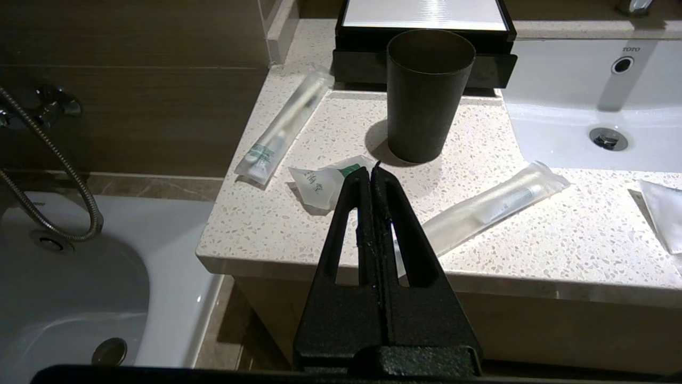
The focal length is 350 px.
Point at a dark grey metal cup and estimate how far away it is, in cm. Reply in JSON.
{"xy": [432, 55], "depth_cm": 33.0}
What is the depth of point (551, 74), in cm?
58.3
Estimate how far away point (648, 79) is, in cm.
57.4
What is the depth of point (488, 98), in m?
0.43
